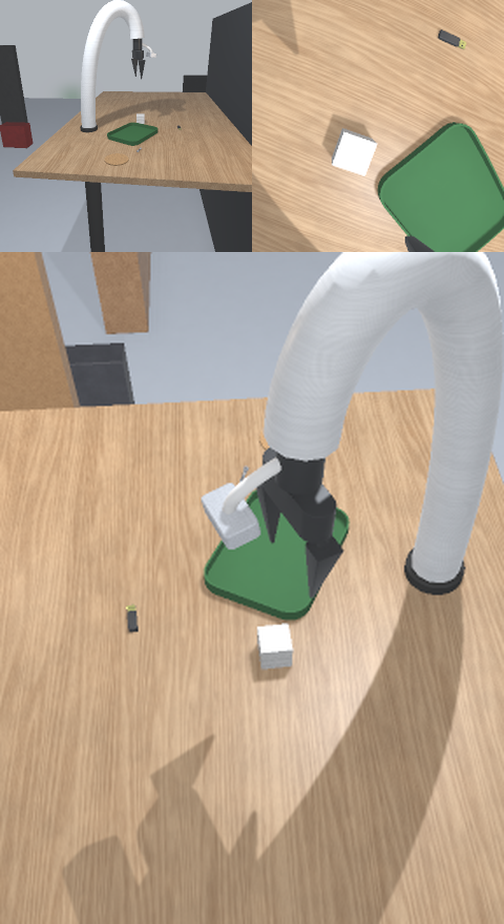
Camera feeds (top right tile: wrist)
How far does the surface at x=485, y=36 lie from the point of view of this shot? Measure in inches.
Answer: 14.6 in.
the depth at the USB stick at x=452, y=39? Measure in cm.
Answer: 35.2 cm.
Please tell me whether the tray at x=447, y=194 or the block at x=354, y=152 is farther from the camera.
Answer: The tray.
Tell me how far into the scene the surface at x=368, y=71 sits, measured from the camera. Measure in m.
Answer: 0.343 m.
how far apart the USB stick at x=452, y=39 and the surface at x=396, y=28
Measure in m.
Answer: 0.084 m.
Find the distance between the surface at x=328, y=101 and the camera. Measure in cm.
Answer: 33.7 cm.
